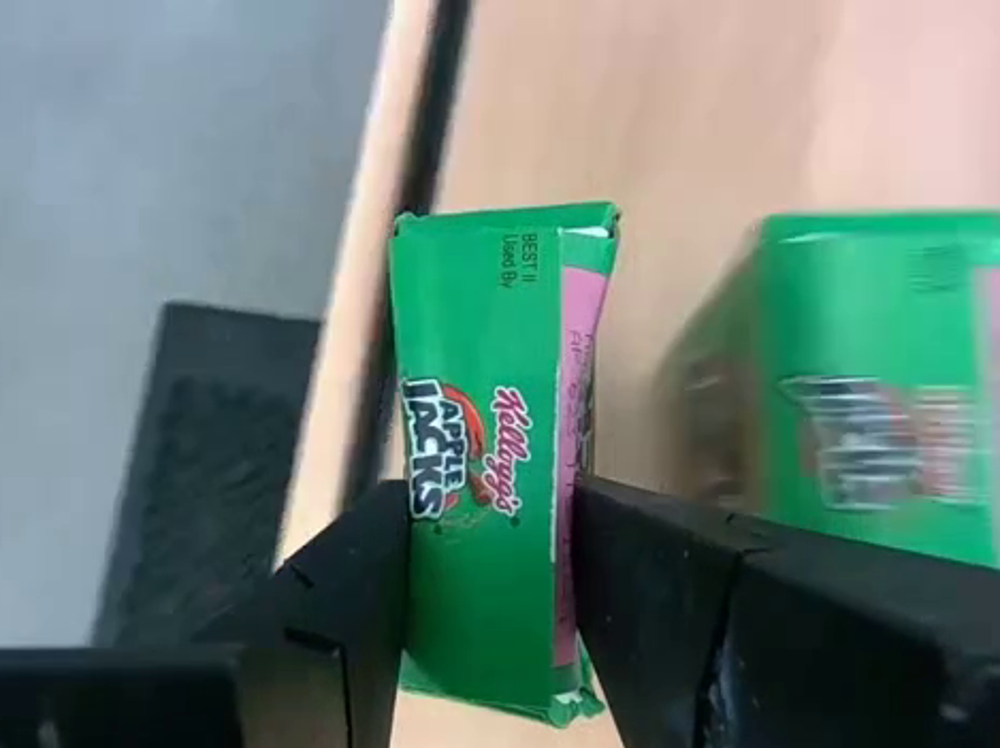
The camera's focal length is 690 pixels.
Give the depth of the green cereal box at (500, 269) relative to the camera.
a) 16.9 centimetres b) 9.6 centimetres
b
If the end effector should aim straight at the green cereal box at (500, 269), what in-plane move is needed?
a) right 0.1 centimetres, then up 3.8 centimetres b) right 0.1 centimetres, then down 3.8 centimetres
a
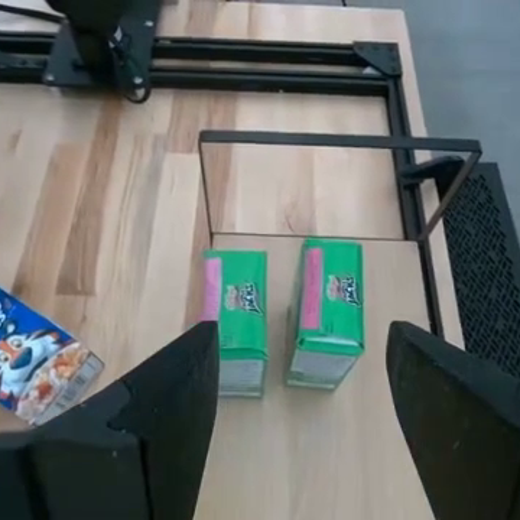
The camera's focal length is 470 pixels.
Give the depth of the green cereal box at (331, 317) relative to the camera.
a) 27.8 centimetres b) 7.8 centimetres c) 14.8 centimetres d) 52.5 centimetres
a
